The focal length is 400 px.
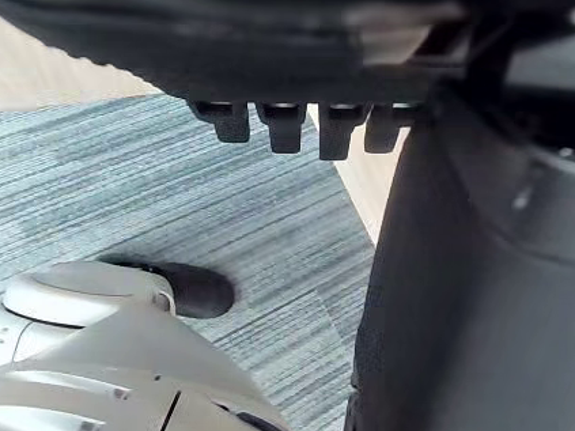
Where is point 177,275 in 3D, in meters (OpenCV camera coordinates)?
(-0.147, 0.079, 0.556)

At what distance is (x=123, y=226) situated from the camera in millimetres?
565

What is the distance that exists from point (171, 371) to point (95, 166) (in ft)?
1.58

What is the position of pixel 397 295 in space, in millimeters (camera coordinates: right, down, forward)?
(16, 12, 60)

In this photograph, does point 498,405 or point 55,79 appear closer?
point 498,405

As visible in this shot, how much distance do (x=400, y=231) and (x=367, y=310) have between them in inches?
0.93

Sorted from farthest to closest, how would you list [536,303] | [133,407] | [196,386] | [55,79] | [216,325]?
[216,325] > [55,79] > [196,386] > [133,407] > [536,303]

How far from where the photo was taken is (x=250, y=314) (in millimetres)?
579

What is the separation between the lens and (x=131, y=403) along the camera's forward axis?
12.6cm

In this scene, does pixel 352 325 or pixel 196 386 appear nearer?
pixel 196 386

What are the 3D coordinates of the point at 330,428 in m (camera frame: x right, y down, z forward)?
(0.062, 0.301, 0.581)

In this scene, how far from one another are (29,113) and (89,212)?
0.512 feet

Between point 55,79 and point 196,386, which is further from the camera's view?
point 55,79

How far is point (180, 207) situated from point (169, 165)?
6.3 cm

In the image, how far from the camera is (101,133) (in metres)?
0.57

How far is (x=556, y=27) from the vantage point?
40 mm

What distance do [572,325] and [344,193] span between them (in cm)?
58.4

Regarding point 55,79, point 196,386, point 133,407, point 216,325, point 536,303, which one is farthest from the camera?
point 216,325

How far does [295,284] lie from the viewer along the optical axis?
594 mm

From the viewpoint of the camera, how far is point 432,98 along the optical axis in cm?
5.2

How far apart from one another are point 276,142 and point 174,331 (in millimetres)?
133

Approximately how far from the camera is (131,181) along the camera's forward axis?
57.3 cm

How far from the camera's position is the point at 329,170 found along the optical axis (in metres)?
0.62
